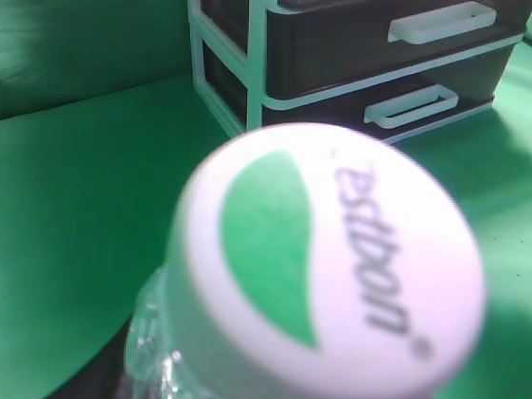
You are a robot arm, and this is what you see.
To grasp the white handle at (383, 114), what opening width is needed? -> 31 millimeters.
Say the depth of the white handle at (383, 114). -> 493 millimeters.
